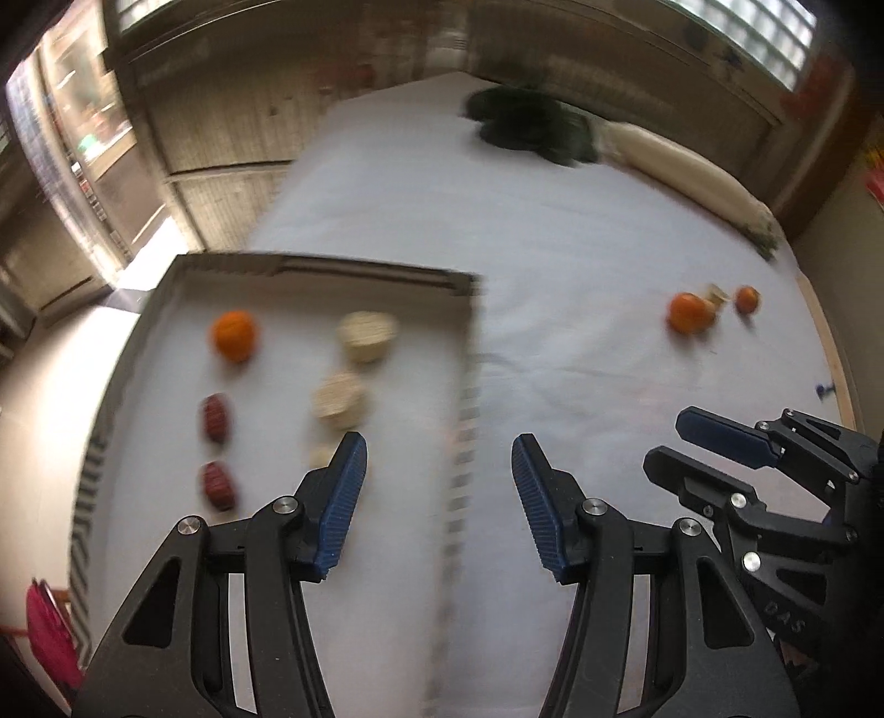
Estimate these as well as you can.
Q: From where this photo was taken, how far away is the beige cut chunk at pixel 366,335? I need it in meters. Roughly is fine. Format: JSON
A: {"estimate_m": 0.19}
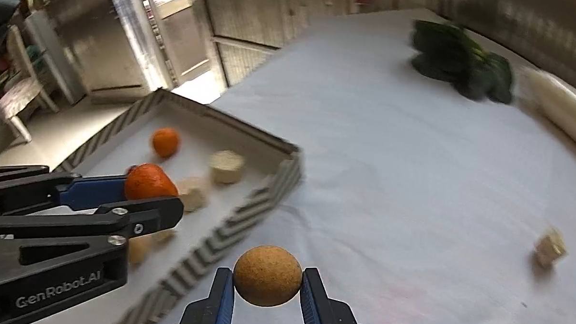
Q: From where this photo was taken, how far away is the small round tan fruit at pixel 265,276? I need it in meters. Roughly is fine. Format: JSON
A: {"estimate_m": 0.11}
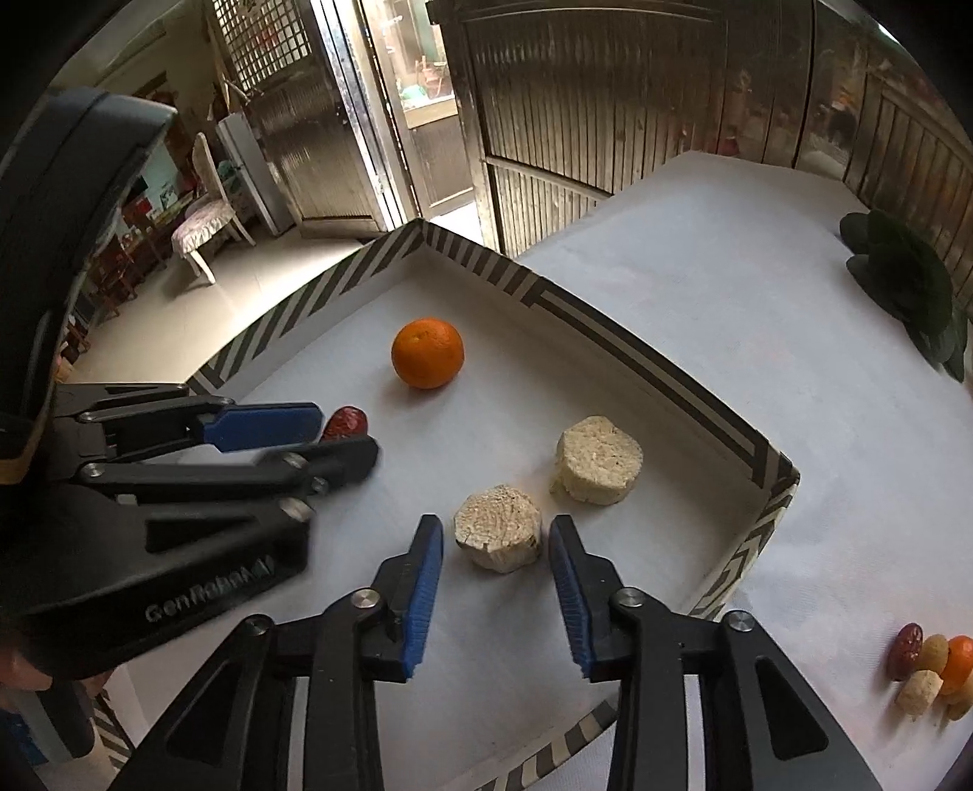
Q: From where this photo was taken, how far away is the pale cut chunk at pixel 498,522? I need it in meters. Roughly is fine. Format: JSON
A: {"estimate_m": 0.11}
